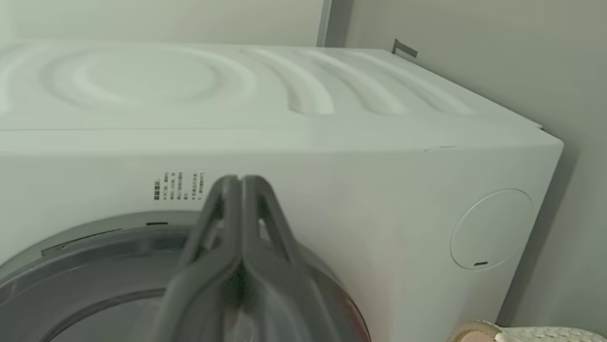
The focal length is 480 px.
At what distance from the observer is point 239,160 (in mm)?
383

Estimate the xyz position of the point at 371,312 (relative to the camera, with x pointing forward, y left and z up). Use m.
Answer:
(0.518, -0.067, -0.145)

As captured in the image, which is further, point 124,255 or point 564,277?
point 564,277

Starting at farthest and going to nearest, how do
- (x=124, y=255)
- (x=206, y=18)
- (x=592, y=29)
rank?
(x=206, y=18), (x=592, y=29), (x=124, y=255)

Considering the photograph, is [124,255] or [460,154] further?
[460,154]

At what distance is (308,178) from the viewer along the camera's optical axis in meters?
0.414

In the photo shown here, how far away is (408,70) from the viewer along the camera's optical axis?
620mm

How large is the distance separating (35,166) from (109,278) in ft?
0.343

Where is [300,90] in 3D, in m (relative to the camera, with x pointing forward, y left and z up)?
(0.496, 0.004, 0.082)

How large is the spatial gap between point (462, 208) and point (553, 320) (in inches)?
7.68

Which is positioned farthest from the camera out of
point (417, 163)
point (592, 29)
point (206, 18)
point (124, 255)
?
point (206, 18)

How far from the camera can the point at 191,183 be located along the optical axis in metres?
0.382

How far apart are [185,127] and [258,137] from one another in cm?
6.1

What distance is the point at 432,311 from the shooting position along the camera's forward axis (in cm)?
54.2

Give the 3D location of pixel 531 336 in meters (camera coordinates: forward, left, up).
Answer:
(0.467, -0.200, -0.147)

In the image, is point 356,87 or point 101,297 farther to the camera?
point 356,87

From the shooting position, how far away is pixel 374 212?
45.3 centimetres

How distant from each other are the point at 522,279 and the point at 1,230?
542mm

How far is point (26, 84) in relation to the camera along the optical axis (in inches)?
16.55

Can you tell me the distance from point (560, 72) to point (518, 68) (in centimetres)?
5.3

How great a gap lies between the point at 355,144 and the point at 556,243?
28.3 cm

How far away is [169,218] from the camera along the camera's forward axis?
0.374 metres

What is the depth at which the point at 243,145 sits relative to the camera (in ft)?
1.254
